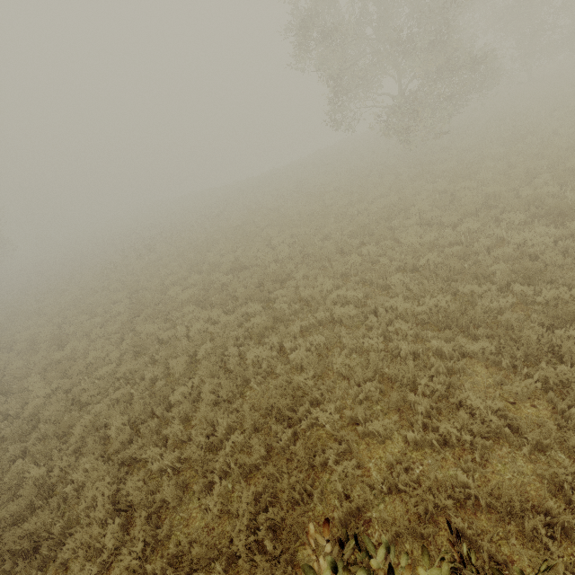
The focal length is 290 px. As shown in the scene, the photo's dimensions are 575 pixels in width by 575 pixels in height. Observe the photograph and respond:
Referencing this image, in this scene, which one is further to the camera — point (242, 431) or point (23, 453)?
point (23, 453)

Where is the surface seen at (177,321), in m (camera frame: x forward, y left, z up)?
(10.70, 4.09, -1.25)

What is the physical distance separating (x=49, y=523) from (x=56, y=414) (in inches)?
142

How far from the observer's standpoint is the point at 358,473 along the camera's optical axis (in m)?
4.23

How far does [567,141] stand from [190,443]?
649 inches

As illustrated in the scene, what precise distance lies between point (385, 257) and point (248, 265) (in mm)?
6191

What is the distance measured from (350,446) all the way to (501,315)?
4.16 m

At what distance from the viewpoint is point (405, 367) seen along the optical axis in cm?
514

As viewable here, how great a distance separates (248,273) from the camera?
11.8 meters

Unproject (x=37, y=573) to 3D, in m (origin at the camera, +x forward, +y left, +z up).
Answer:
(4.82, 4.20, -4.80)

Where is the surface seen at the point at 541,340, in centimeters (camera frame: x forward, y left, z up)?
(489, -431, -89)

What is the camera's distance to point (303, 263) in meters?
11.6

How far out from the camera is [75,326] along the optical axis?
43.9ft

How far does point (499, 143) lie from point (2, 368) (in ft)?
82.2

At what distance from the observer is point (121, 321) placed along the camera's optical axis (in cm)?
1235

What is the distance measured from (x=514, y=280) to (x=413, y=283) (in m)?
2.08

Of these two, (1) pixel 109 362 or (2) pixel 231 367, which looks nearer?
(2) pixel 231 367

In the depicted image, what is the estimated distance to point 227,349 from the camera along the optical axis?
8133 millimetres

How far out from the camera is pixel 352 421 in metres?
5.23

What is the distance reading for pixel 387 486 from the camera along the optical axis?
4.24 m

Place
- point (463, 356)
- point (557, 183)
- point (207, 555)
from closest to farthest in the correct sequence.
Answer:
point (207, 555) < point (463, 356) < point (557, 183)

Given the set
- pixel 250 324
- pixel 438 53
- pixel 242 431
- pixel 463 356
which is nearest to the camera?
pixel 463 356

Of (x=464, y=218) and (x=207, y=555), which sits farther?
(x=464, y=218)
